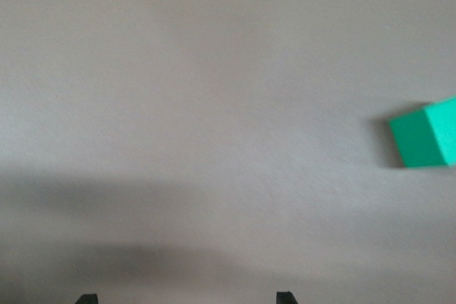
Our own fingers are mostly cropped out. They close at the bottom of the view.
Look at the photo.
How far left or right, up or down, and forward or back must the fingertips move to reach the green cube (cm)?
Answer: right 18.4 cm / up 9.5 cm / forward 8.5 cm
